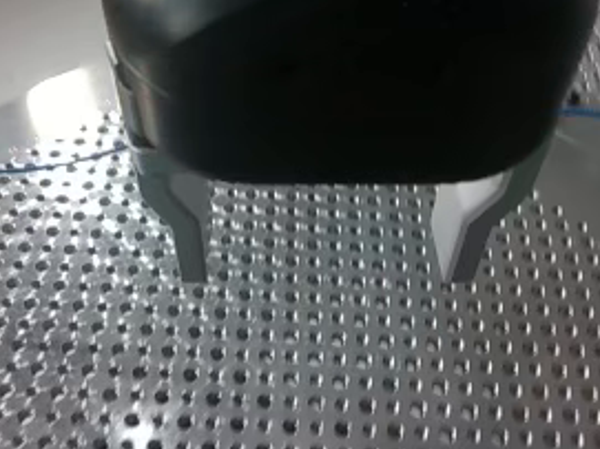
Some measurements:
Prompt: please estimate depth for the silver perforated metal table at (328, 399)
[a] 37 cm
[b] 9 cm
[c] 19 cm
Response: [a] 37 cm

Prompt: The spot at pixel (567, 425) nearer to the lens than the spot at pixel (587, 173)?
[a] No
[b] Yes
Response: [b] Yes

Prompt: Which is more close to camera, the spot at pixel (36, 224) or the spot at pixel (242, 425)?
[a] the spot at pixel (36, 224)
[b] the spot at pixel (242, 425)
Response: [b] the spot at pixel (242, 425)

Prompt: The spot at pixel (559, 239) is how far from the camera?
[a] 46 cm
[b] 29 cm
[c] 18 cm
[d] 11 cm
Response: [a] 46 cm

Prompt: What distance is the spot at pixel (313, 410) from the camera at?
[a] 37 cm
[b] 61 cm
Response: [a] 37 cm

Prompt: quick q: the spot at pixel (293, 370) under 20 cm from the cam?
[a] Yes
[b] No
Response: [b] No

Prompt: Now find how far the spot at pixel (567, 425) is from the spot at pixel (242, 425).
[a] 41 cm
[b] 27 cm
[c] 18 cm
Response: [c] 18 cm

